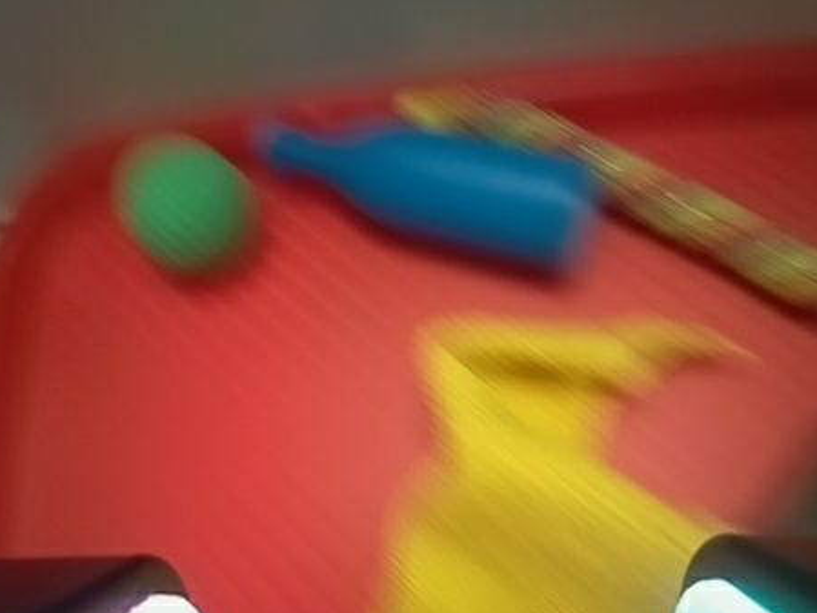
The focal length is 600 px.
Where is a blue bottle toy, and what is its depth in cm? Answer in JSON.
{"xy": [497, 200], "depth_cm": 17.3}
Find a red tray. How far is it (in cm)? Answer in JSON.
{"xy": [230, 428], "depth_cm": 19.2}
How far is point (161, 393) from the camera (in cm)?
19.9
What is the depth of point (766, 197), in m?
0.187
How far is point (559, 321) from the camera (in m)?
0.186
